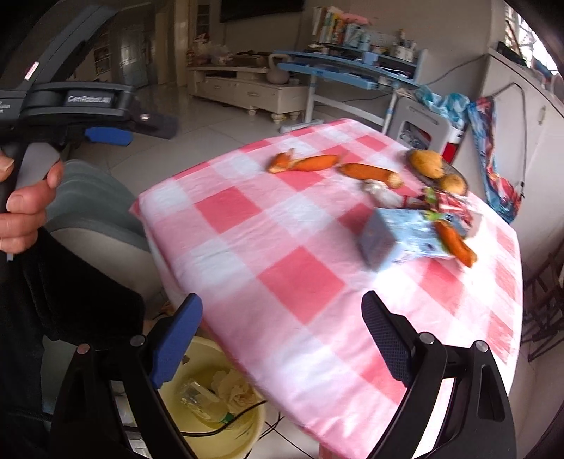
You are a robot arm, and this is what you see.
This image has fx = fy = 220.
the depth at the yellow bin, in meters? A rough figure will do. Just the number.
0.32

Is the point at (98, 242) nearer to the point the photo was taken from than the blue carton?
no

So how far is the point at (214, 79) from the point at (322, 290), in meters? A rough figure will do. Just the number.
2.50

